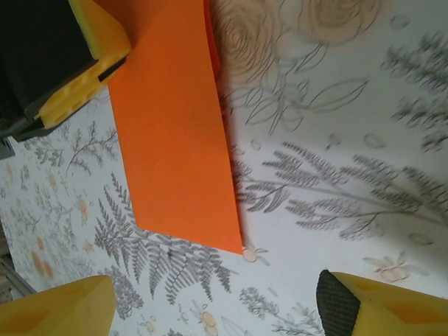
vertical fingertip jog to the creased orange sheet @ (163, 93) in wrist frame = up: 4.7 centimetres
end effector lateral offset to the creased orange sheet @ (163, 93) = left: 2.7 centimetres
the creased orange sheet @ (163, 93) distance along gripper axis = 8.9 centimetres
